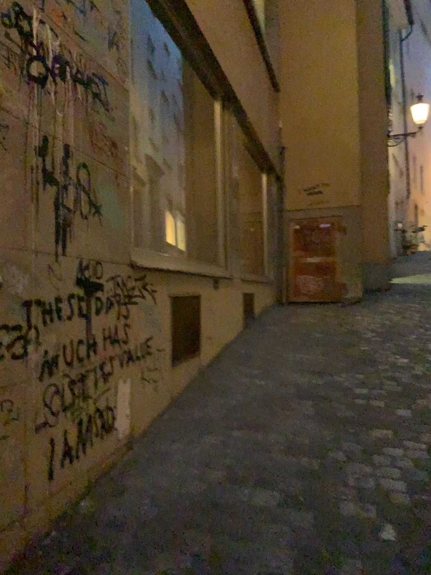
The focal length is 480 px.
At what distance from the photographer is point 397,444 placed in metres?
2.12

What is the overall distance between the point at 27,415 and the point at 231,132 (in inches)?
138

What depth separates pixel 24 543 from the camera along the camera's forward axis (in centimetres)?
147

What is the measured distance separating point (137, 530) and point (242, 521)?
353mm

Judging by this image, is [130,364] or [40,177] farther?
[130,364]

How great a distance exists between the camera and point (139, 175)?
2.34 meters

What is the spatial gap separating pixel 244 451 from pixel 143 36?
2.52 m

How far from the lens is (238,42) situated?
429 cm

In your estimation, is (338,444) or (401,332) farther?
(401,332)

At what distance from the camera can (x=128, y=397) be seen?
215 cm

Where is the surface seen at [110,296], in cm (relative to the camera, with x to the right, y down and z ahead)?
(-44, 6, 202)

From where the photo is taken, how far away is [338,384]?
9.90 feet

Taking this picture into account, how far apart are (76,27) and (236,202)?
8.91 ft

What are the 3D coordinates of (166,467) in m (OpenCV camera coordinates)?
(-0.20, 0.78, 2.01)

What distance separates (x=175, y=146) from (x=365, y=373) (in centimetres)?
217

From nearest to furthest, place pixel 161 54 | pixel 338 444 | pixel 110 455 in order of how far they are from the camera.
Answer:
pixel 110 455 → pixel 338 444 → pixel 161 54

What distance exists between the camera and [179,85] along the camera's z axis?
3.76 meters

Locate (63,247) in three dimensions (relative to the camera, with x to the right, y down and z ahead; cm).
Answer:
(-53, -12, 168)

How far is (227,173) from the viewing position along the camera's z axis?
4301 mm

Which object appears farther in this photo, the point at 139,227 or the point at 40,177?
the point at 139,227

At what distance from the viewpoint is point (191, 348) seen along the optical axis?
3061 mm

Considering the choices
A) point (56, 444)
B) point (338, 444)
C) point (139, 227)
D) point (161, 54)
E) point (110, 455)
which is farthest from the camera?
point (161, 54)

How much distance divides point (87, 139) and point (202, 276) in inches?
63.2
